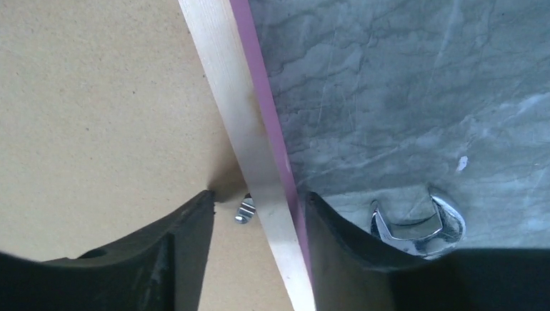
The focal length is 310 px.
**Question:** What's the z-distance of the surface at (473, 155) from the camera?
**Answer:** 128 mm

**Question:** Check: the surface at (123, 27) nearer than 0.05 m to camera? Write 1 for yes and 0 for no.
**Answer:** 0

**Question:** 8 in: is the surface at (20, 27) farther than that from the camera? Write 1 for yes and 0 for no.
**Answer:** 0

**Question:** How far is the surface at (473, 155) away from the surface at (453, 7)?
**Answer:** 61 mm

